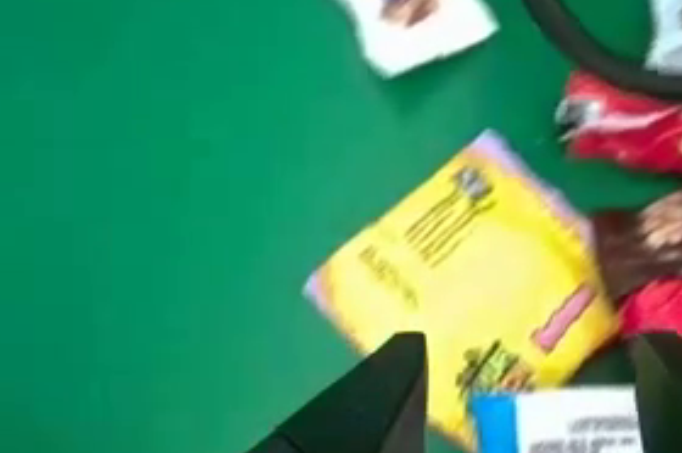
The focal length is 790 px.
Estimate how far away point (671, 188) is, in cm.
24.8
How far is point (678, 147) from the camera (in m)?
0.237
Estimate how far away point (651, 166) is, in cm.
24.3
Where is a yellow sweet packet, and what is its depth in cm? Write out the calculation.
Pixel: (468, 271)
Opposite edges: (398, 207), (561, 381)
Size in pixels = √((561 − 398)² + (381 − 207)²) = 238 px
Actual size ≈ 7.3 cm
Distance from the camera = focal length × actual size / size in pixels = 790 × 7.3 / 238 = 24.2 cm
